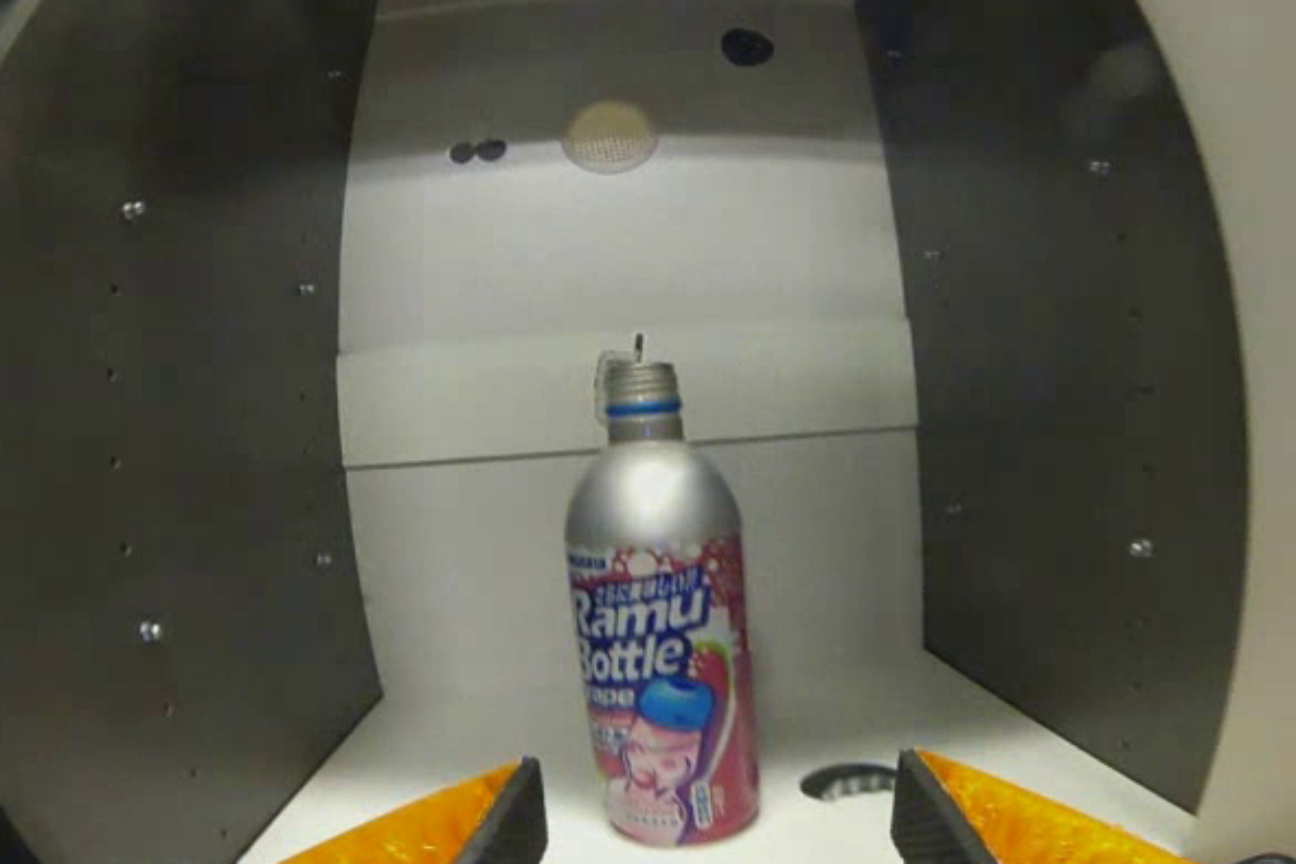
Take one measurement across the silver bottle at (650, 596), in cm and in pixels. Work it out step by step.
Actual span ~ 6.0 cm
Edge pixels: (570, 603), (747, 588)
Span in pixels = sqrt((747 - 570)**2 + (603 - 588)**2) = 178 px
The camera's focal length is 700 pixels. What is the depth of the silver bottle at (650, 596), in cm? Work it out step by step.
Depth = focal length * actual span / span in pixels = 700 * 6.0 / 178 = 23.6 cm
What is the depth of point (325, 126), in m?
0.319
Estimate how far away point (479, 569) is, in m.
0.384
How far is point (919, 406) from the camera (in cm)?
42.0
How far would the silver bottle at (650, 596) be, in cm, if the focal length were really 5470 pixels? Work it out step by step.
Depth = focal length * actual span / span in pixels = 5470 * 6.0 / 178 = 184.4 cm
